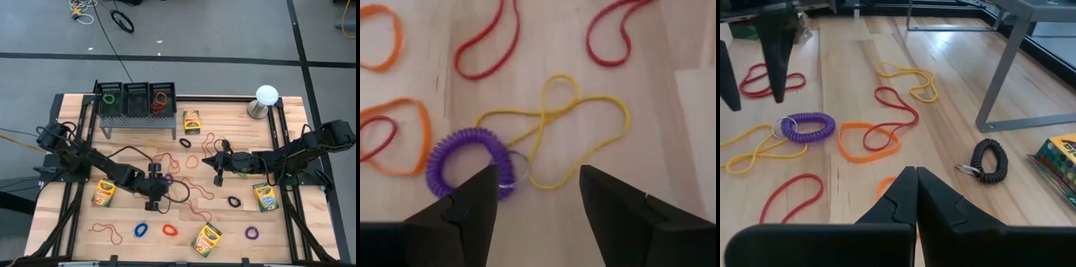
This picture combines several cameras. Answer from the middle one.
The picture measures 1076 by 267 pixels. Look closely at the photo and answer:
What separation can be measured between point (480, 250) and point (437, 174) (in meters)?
0.080

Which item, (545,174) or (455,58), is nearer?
(545,174)

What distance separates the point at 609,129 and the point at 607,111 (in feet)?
0.037

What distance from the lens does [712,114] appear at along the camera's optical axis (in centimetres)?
13.7

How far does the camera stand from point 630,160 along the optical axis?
0.446 ft

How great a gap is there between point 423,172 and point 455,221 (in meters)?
0.103

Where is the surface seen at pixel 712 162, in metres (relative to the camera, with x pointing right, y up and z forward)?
(0.091, -0.015, 0.131)

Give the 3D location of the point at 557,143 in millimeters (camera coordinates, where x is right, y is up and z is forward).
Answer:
(11, -6, 142)

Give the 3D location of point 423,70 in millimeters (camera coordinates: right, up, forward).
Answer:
(-82, 45, 165)

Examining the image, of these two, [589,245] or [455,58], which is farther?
[455,58]

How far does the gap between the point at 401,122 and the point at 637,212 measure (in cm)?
15.4

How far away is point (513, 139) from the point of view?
0.146m

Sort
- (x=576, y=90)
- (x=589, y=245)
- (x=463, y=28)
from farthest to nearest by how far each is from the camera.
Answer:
(x=463, y=28) → (x=576, y=90) → (x=589, y=245)

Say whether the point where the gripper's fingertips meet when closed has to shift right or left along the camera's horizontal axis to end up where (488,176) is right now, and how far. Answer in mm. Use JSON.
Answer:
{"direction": "left", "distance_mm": 20}

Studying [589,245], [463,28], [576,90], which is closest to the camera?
[589,245]

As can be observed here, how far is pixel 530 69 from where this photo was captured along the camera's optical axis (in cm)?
15.5

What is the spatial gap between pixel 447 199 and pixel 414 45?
0.147 meters

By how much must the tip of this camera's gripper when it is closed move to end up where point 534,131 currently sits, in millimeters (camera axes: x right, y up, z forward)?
(-4, 21, 36)

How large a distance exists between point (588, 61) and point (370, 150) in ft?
0.513

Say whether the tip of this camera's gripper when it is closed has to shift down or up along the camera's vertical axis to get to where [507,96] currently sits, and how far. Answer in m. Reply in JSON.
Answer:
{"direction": "up", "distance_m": 0.043}

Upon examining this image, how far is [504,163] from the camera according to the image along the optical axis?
137mm

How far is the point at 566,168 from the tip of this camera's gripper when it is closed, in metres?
0.032

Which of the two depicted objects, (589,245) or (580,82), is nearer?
(589,245)

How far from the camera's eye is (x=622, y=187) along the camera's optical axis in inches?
3.23

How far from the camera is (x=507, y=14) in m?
0.167

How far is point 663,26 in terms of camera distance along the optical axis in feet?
0.500

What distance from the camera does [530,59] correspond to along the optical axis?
0.157 metres
